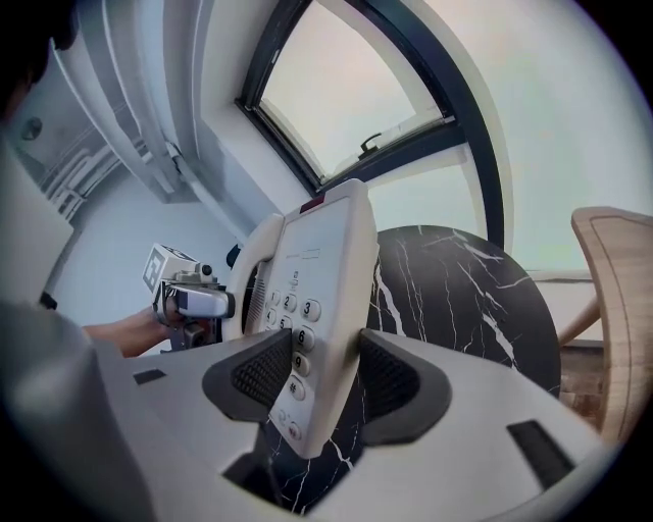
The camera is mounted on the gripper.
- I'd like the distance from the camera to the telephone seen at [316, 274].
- 10.3cm
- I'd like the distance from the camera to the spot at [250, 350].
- 6.3cm
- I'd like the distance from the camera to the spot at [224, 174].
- 102.3cm
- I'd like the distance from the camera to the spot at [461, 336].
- 17.4cm
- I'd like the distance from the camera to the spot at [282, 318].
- 11.1cm
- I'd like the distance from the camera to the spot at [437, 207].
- 64.4cm
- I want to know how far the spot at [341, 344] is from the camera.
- 8.5cm
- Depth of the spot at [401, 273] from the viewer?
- 34.1cm
